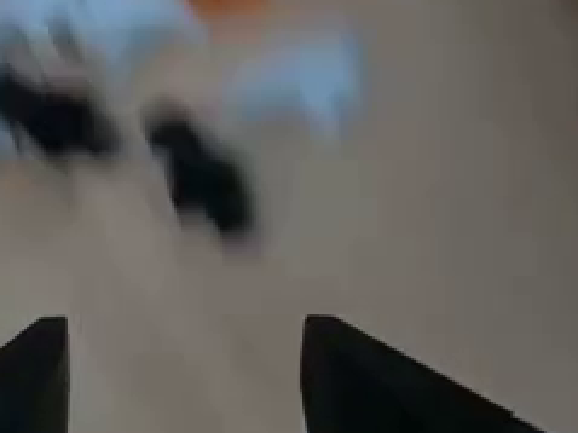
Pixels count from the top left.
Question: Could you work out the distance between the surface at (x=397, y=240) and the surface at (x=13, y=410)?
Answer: Just about 12.0 cm.

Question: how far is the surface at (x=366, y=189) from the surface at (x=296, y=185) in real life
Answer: It's about 1.5 cm.

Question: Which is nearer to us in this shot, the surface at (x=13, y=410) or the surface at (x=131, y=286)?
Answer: Closer: the surface at (x=13, y=410)

